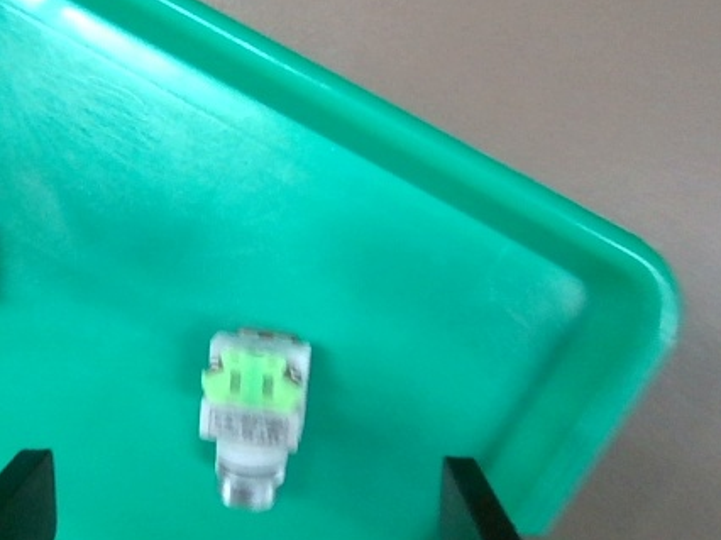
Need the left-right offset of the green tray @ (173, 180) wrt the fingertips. 3.6cm left
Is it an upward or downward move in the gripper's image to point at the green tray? up
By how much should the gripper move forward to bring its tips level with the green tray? about 10.3cm
